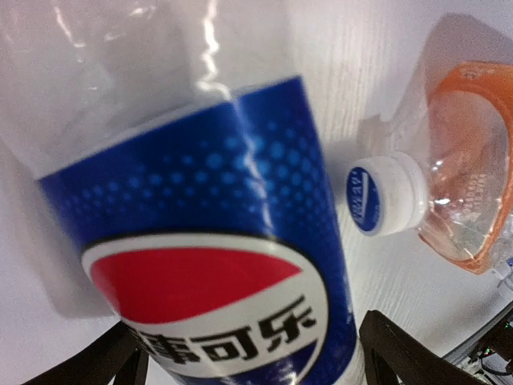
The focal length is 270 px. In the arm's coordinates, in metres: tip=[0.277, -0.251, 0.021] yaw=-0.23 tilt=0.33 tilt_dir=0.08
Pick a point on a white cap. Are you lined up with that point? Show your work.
White cap: pixel (387, 194)
Spot straight below the gripper: (239, 294)
Error right in the picture ≈ 0.045 m
Error up in the picture ≈ 0.051 m
Picture right, in the arm's axes = (cos(yaw), sin(yaw)) = (cos(-0.23), sin(-0.23)) = (0.974, -0.228)
Picture up, in the arm's axes = (-sin(yaw), cos(yaw)) = (0.228, 0.974)
Move = error right × picture right + error up × picture up = 0.045 × (0.974, -0.228) + 0.051 × (0.228, 0.974) = (0.055, 0.039) m
New position = tip + move = (0.277, -0.251) + (0.055, 0.039) = (0.332, -0.212) m
Distance to move = √(0.055² + 0.039²) = 0.067 m
Lined up (within 0.02 m)? 0.067 ≥ 0.02, so no
